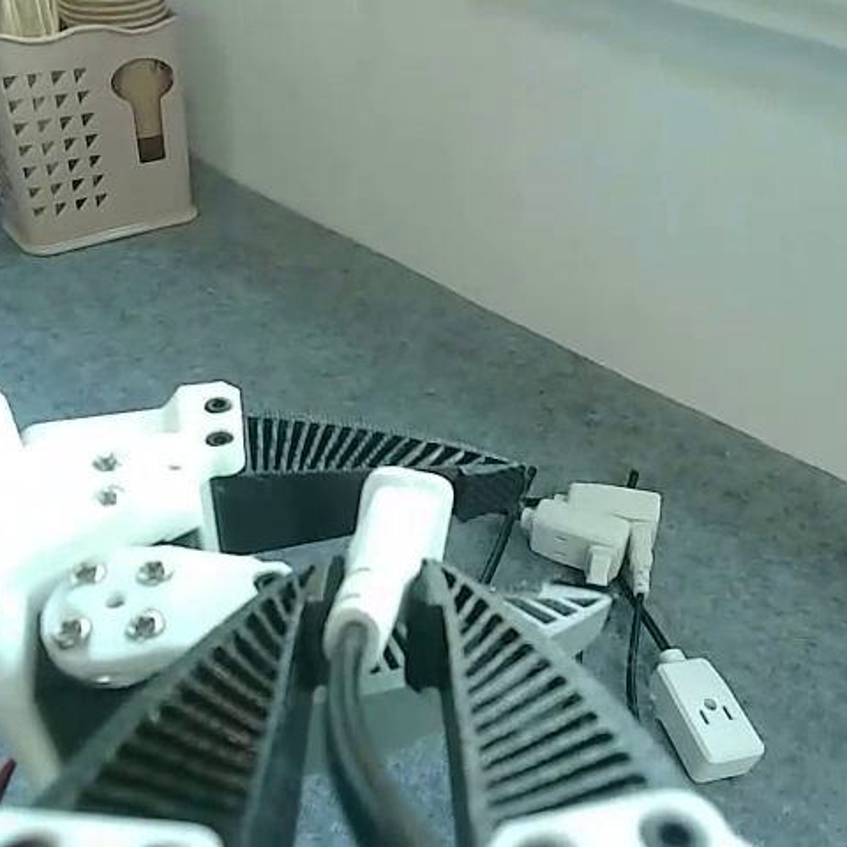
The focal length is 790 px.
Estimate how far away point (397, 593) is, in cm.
11.7
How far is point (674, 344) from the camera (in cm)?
56.0
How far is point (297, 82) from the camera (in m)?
0.68
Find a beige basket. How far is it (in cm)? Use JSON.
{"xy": [82, 184], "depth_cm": 63.1}
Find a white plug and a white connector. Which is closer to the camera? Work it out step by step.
White plug: at (713, 736), depth ≈ 32.5 cm
White connector: at (406, 503), depth ≈ 14.0 cm
Depths: 14.0 < 32.5
Closer: white connector
